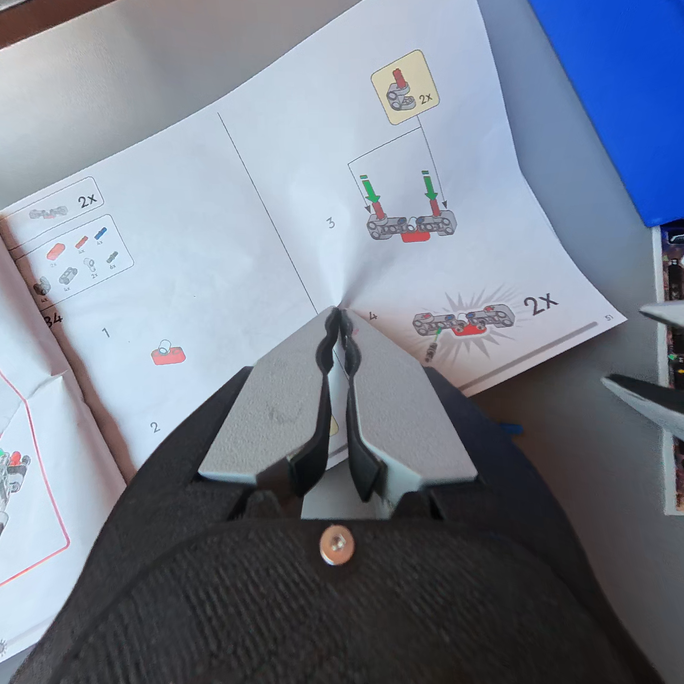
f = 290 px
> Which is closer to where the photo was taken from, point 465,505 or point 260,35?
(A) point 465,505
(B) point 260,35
A
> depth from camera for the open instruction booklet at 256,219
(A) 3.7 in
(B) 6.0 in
B
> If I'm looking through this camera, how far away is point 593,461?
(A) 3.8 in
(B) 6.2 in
B
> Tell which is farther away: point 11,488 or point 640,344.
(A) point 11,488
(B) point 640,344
B
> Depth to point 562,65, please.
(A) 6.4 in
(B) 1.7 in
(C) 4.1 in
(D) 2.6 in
A
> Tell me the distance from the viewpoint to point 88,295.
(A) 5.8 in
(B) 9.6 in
A
